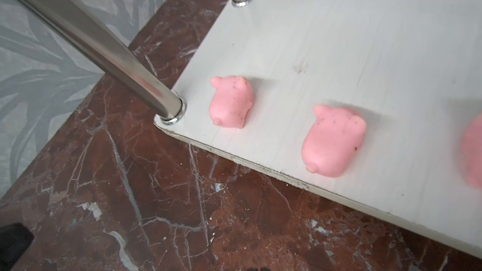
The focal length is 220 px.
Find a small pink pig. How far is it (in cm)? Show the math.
Pixel: (334, 138)
Opposite edges: (323, 175), (343, 108)
Apparent size = sqrt((343 - 323)^2 + (175 - 108)^2) = 70 px
Physical size ≈ 4.0 cm
Depth = focal length * physical size / apparent size = 220 * 4.0 / 70 = 12.6 cm
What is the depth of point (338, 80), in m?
0.171
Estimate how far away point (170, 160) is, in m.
0.284
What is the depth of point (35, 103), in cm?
43.3
